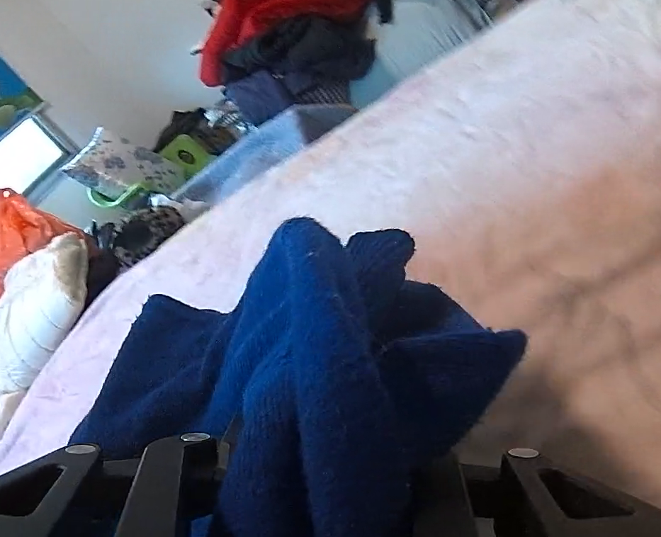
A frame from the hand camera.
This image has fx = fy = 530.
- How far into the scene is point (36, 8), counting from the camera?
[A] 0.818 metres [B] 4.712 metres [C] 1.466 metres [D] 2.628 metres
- [D] 2.628 metres
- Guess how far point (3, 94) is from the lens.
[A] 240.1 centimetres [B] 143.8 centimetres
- [A] 240.1 centimetres
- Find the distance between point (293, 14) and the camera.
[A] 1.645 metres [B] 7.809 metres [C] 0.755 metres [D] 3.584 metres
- [A] 1.645 metres
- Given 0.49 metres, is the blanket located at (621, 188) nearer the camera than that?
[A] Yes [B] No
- [A] Yes
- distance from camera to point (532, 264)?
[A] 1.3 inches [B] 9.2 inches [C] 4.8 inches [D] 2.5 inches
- [B] 9.2 inches
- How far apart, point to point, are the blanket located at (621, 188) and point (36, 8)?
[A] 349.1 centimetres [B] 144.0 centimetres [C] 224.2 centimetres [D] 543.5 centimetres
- [A] 349.1 centimetres
